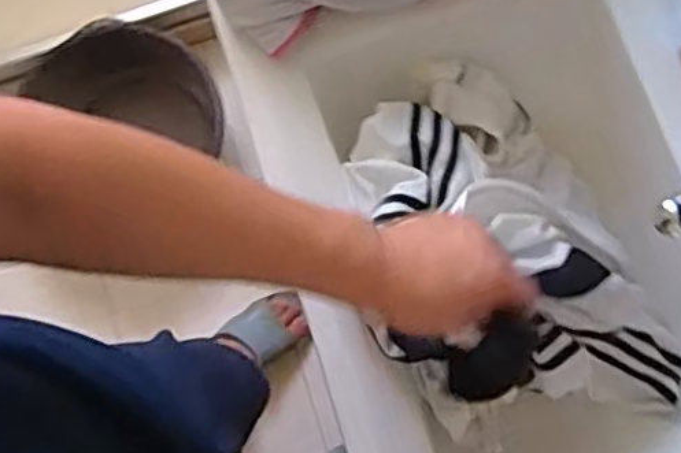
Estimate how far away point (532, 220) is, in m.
0.667
